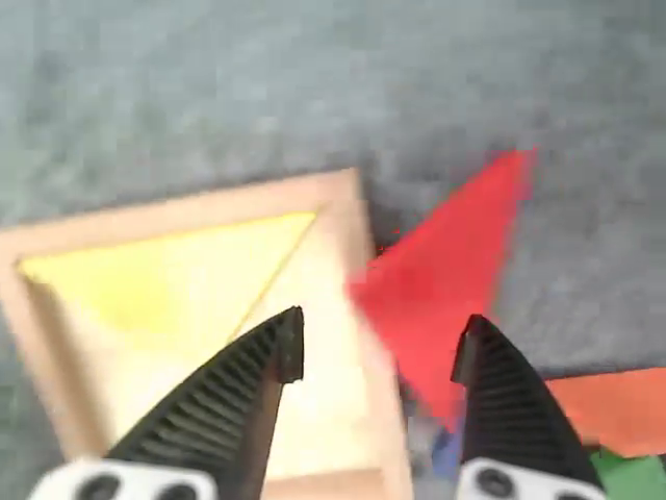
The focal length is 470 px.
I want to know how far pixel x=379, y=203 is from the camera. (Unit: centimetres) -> About 14.8 cm from the camera.
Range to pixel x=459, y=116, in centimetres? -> About 13.9 cm.
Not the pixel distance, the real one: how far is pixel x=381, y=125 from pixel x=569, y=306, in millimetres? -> That's roughly 83 mm.
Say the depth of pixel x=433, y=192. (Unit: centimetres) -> I'd say 14.6 cm.
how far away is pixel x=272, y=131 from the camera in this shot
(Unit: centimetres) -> Maybe 14.5 cm.
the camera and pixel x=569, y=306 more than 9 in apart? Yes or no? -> no
